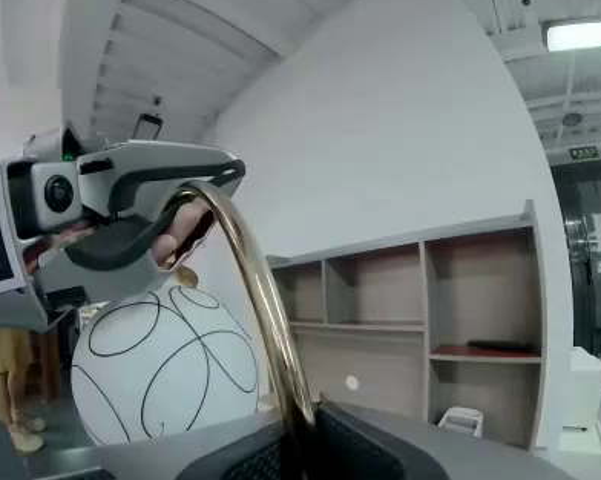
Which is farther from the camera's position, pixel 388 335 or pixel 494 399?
pixel 388 335

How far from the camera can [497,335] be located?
443 millimetres

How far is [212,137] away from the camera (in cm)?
224.0

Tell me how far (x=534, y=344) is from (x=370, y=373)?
20.27 inches

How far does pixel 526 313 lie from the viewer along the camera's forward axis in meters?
0.405

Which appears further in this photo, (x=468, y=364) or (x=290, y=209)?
(x=290, y=209)

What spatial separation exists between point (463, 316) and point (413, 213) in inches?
14.00

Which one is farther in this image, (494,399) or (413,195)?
(413,195)

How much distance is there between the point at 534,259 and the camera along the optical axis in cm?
39.0

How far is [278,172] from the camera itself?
1.283 meters

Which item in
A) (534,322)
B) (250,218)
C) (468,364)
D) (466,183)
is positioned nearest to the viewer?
(534,322)

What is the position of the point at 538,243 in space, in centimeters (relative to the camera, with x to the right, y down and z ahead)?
(48.9, -1.8, 34.1)

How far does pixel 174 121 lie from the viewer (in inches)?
90.42

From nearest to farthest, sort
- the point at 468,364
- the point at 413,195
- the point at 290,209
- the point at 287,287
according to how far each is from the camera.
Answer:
the point at 468,364 < the point at 413,195 < the point at 287,287 < the point at 290,209

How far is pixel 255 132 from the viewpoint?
1.583 m

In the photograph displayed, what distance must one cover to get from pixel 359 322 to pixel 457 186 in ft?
1.741

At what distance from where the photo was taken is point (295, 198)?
113.4cm

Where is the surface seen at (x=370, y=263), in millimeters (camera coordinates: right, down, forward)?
(241, 76, 776)

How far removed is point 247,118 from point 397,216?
1.495m

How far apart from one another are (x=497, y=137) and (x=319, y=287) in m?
0.816

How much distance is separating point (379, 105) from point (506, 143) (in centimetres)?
52.1

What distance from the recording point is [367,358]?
702 millimetres

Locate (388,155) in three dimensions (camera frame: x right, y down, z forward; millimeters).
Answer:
(314, -318, 811)
